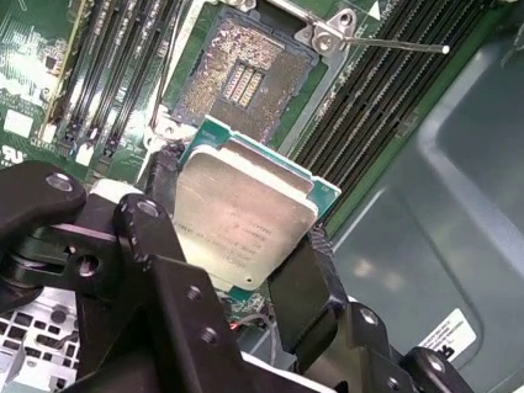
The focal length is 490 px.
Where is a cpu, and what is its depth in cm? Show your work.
Pixel: (245, 212)
Edge pixels: (176, 179), (294, 248)
Size in pixels = sqrt((294 - 176)^2 + (248 - 179)^2) = 137 px
Physical size: about 4.3 cm
Distance from the camera = focal length * physical size / size in pixels = 490 * 4.3 / 137 = 15.4 cm
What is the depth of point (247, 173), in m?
0.146
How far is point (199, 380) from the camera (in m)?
0.070
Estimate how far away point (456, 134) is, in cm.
22.7
